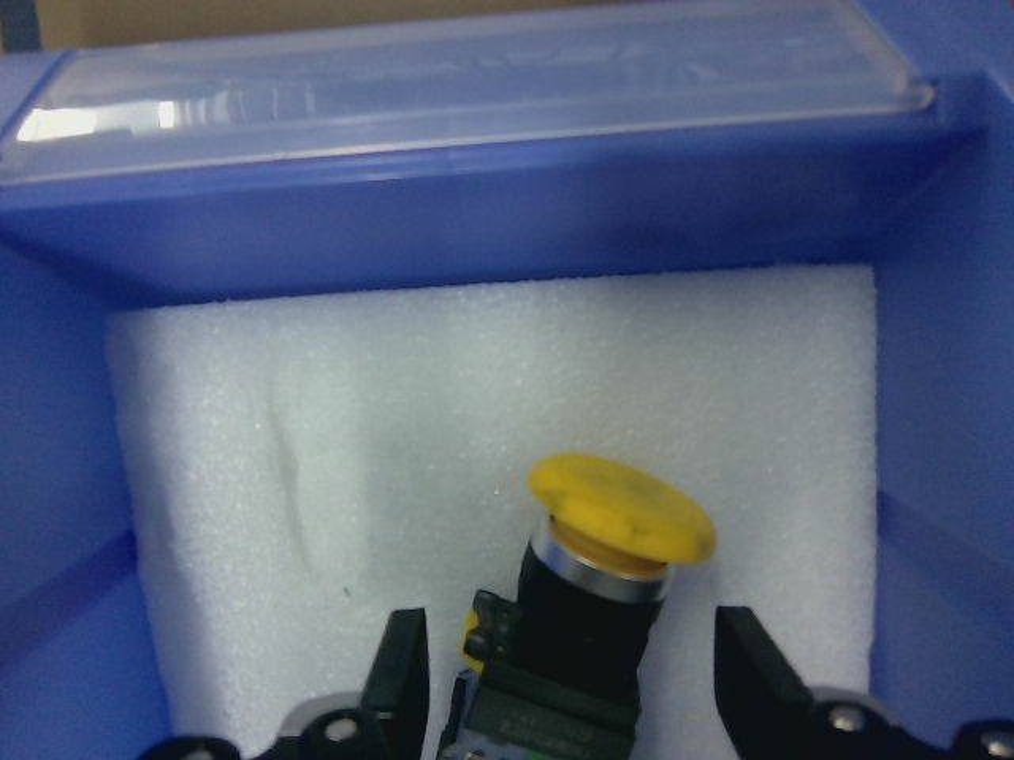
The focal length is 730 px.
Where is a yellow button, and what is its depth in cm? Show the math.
Pixel: (610, 502)
Edges: (531, 471), (715, 545)
Span in the image = √((715 - 531)² + (545 - 471)²) = 198 px
True span ≈ 3.7 cm
Distance = focal length × true span / span in the image = 730 × 3.7 / 198 = 13.6 cm
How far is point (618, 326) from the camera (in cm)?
16.3
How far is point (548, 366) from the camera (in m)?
0.164
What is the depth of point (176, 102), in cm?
13.0
